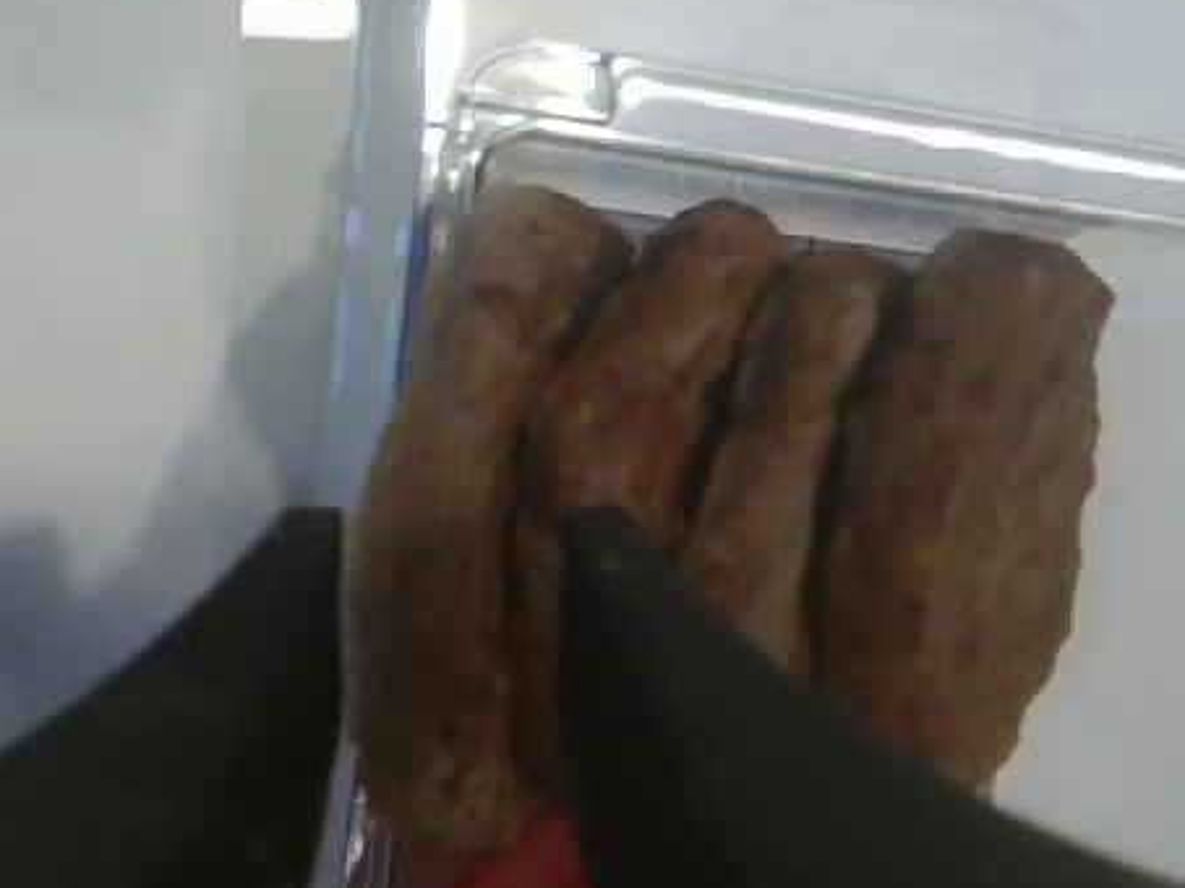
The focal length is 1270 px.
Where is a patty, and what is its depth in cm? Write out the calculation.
Position in the image: (533, 262)
Opposite edges: (410, 832), (530, 188)
Size in the image = √((530 - 410)² + (832 - 188)²) = 655 px
True size ≈ 7.8 cm
Distance = focal length · true size / size in the image = 1270 · 7.8 / 655 = 15.1 cm
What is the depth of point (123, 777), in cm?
7.1
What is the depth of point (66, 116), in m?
0.200
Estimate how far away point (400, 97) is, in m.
0.195
